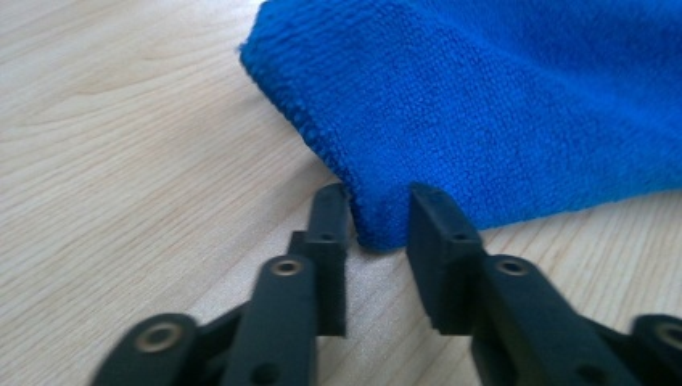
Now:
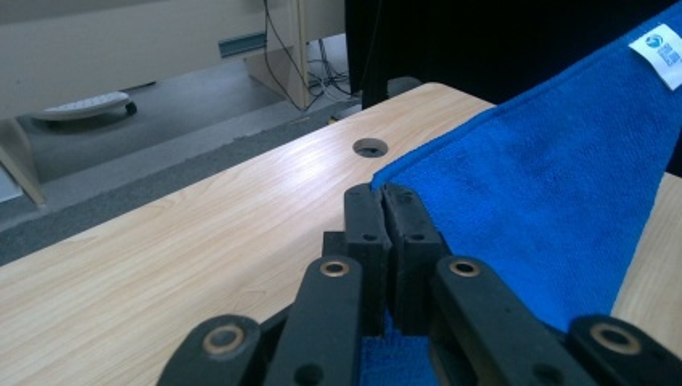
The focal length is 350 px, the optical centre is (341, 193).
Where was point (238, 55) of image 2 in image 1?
out of view
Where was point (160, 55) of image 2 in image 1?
out of view
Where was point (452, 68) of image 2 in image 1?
out of view
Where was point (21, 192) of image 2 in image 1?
out of view
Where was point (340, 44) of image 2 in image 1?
out of view
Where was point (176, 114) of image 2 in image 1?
out of view
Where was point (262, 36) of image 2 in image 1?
out of view
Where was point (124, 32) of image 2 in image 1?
out of view
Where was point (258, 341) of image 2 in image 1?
on the gripper
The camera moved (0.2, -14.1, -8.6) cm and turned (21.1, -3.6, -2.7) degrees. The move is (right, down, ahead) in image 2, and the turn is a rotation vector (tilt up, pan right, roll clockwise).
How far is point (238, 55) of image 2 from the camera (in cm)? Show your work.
In image 1: out of view, so can't triangulate
Depth by eye ~ 144.4 cm
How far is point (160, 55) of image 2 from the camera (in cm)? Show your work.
In image 1: out of view, so can't triangulate
Depth by eye ~ 125.2 cm
